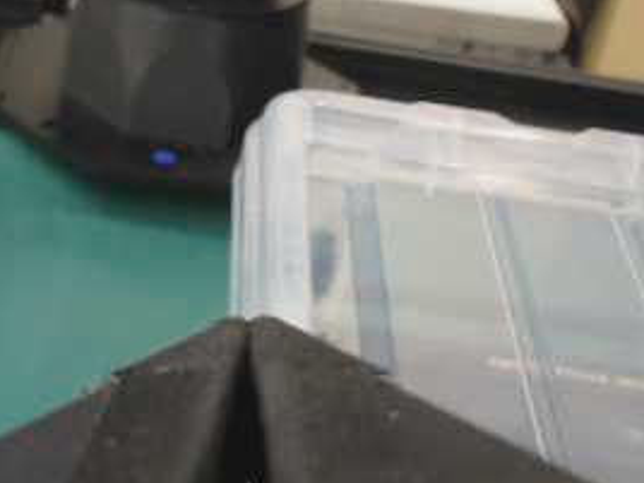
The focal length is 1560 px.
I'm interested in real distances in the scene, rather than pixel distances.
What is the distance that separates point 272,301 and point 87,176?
1.233ft

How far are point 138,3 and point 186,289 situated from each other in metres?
0.140

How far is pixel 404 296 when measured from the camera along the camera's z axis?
54.9 cm

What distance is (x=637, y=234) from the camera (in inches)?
21.35

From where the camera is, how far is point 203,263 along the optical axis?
0.752 metres

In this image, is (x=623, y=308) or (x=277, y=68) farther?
(x=277, y=68)

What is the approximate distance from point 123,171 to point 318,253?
0.857 feet

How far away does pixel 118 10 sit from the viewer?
2.484 ft

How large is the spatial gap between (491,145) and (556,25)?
2.300 feet

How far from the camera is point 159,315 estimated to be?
0.707 meters

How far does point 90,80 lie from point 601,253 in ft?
1.096

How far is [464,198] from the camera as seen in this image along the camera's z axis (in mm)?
530

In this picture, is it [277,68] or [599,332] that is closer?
[599,332]

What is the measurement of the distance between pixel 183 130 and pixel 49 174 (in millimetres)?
74

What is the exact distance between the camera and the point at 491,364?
526mm

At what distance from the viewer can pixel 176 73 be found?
766 millimetres

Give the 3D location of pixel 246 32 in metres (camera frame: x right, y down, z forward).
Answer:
(-0.037, -0.102, 0.763)

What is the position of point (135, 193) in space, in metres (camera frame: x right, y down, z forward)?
(-0.095, -0.025, 0.797)

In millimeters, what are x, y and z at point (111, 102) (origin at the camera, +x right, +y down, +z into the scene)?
(-106, -70, 783)

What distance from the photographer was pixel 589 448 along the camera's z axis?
0.491m
